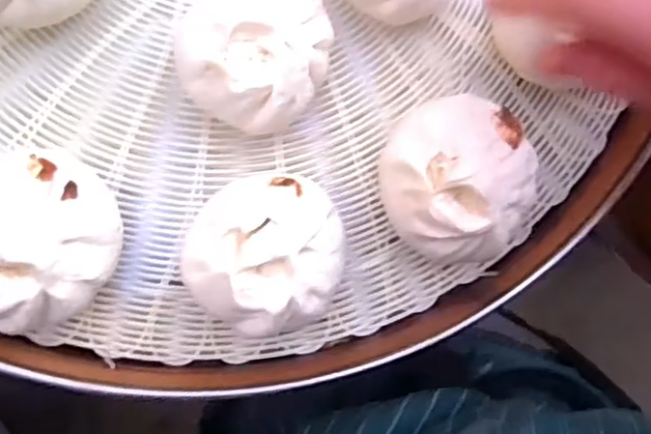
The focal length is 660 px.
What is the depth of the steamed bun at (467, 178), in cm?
30.1
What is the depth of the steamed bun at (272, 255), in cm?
28.8
